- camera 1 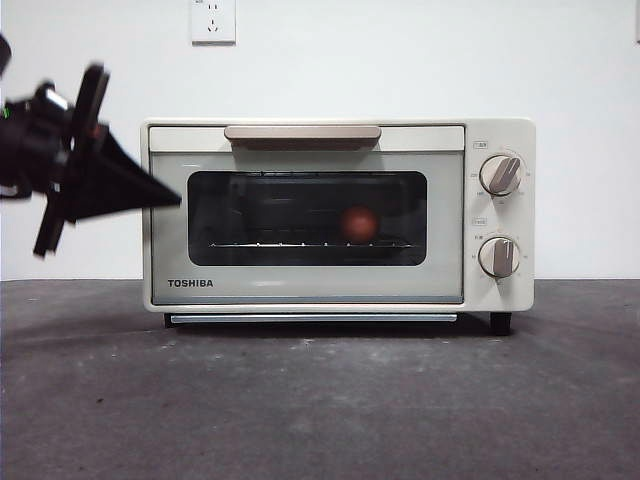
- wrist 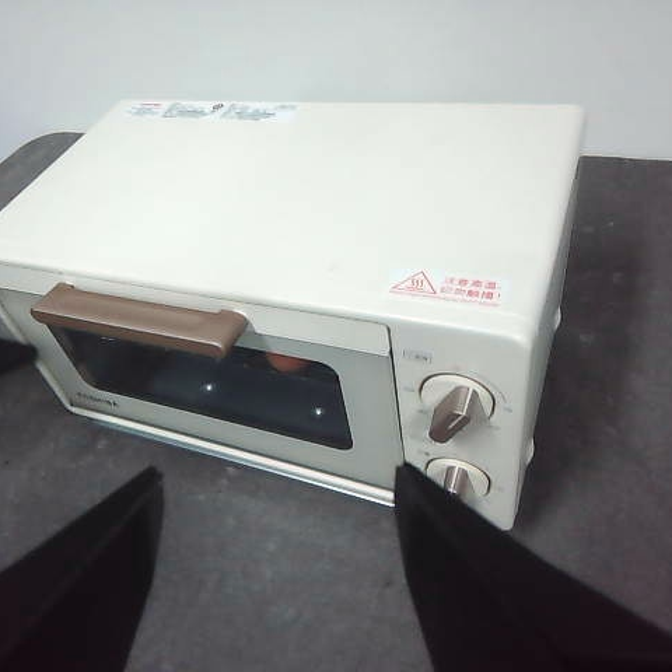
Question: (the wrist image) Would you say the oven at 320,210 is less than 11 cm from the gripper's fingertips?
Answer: No

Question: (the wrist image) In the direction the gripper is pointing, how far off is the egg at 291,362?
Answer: Approx. 23.5 cm

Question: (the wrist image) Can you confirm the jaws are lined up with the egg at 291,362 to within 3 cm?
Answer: No

